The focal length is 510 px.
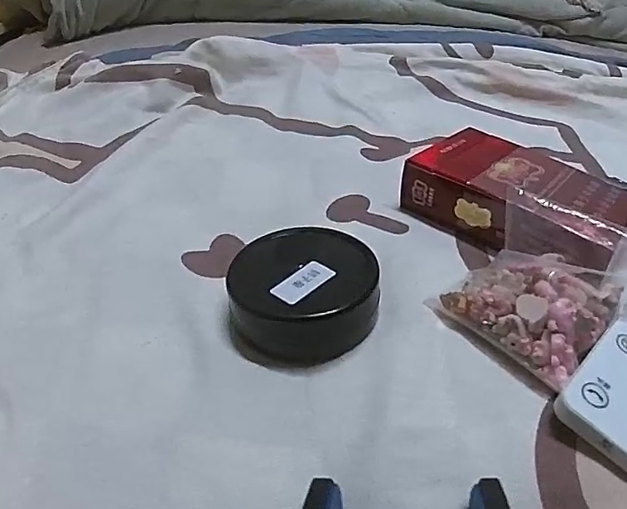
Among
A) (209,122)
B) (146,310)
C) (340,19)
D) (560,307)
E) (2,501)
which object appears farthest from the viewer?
(340,19)

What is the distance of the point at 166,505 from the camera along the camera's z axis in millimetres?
105

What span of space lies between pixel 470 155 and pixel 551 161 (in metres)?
0.036

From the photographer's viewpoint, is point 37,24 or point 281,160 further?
point 37,24

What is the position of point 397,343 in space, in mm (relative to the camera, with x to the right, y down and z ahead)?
(25, 26, 147)

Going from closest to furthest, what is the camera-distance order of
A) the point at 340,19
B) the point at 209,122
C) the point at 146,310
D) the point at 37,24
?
the point at 146,310 < the point at 209,122 < the point at 340,19 < the point at 37,24

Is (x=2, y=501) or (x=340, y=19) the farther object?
(x=340, y=19)

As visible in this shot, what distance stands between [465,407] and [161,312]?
99 mm

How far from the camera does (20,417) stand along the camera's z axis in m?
0.122

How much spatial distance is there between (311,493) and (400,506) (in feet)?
0.071

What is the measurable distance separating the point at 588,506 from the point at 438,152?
0.478 feet

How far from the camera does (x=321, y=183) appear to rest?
22.3 centimetres

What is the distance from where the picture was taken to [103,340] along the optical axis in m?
0.148

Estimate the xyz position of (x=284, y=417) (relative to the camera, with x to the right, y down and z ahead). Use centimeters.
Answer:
(-0.8, 4.2, 12.8)

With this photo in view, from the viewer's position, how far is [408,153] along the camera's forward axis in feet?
0.799

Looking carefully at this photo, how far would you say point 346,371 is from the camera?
5.49 inches

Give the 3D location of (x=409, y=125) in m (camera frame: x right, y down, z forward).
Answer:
(0.050, -0.072, 0.271)

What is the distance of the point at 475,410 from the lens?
0.413ft

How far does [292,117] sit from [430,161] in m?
0.105

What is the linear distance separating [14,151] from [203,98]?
111 mm

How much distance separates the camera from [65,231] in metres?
0.191

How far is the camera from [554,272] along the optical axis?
145 millimetres
